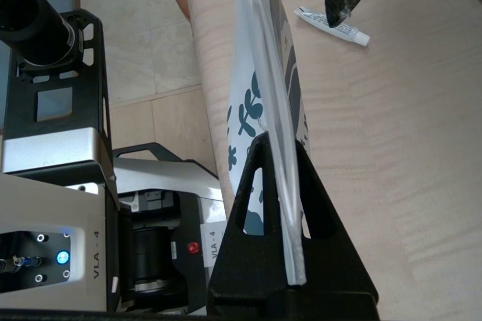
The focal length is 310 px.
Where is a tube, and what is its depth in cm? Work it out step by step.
Location: (346, 31)
Endpoints: (295, 10), (369, 42)
Size in pixels = sqrt((369 - 295)**2 + (42 - 10)**2) = 81 px
Physical size ~ 7.8 cm
Distance from the camera = focal length * physical size / size in pixels = 310 * 7.8 / 81 = 29.9 cm
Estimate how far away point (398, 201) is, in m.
0.243
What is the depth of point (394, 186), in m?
0.248
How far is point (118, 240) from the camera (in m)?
0.477
